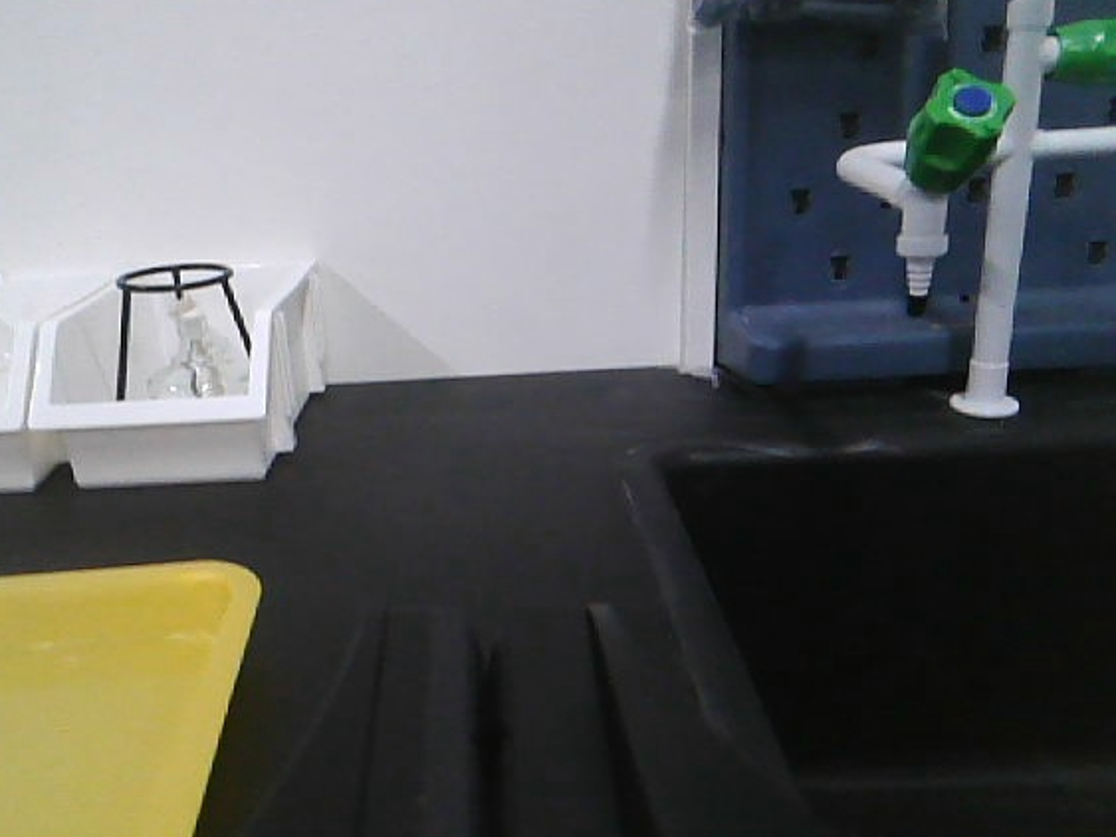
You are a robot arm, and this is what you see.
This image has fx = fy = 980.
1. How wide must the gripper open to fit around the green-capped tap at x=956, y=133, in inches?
1.8
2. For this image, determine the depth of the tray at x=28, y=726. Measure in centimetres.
41.1
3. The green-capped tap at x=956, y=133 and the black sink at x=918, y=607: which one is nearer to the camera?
green-capped tap
